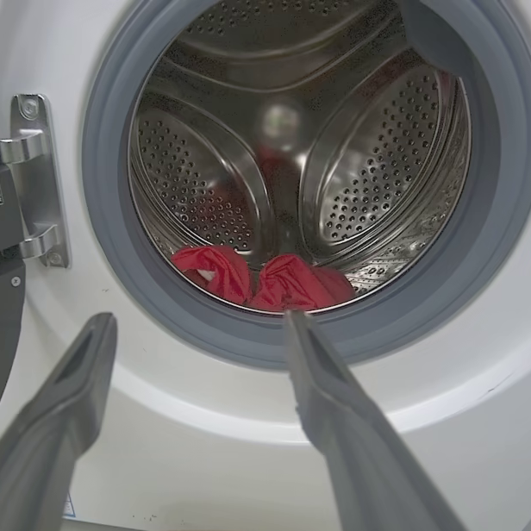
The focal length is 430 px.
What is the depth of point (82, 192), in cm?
35.3
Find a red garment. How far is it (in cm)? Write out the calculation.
Position in the image: (209, 264)
Edges: (183, 248), (250, 286)
Size in pixels = sqrt((250 - 183)**2 + (286 - 248)**2) = 77 px
Actual size ~ 10.3 cm
Depth = focal length * actual size / size in pixels = 430 * 10.3 / 77 = 57.5 cm
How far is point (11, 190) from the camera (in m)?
0.307
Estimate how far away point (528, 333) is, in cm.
35.9
